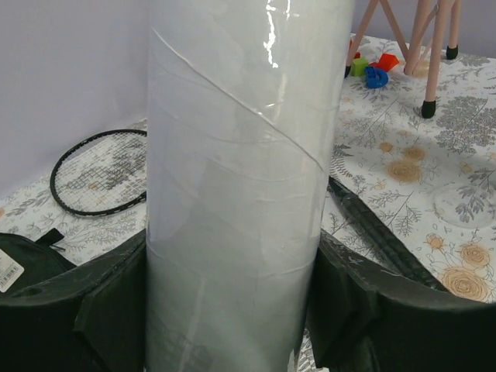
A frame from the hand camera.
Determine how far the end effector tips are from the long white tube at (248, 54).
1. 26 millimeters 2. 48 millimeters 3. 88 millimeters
3. 88 millimeters

